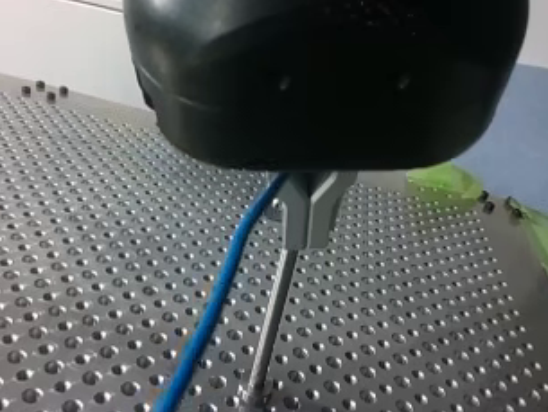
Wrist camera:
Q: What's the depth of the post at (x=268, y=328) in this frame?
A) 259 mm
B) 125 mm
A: A
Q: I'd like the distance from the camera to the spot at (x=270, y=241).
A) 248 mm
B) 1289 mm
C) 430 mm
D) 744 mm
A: C
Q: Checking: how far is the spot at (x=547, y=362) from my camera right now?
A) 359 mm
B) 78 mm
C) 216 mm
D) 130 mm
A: A
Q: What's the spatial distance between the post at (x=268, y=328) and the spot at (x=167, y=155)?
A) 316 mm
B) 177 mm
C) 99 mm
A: A
